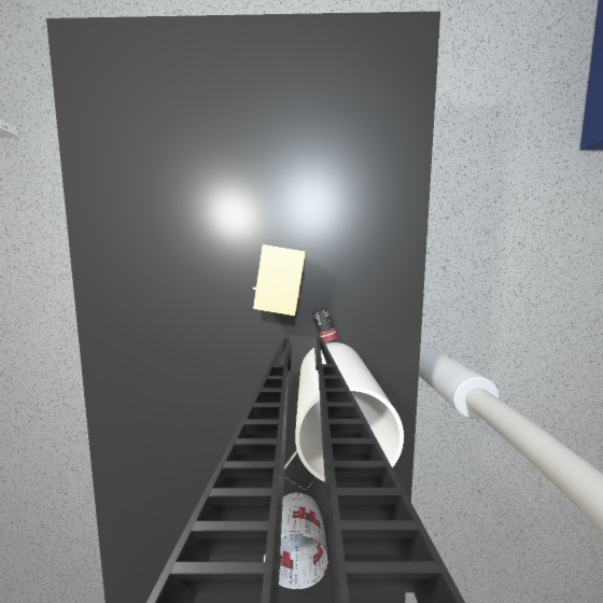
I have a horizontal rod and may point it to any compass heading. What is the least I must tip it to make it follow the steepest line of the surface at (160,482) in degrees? 0
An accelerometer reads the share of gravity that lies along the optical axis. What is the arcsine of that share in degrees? 84
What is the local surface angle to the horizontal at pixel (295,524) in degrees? 89
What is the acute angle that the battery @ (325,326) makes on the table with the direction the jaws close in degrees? 72
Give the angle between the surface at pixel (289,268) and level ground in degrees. 0
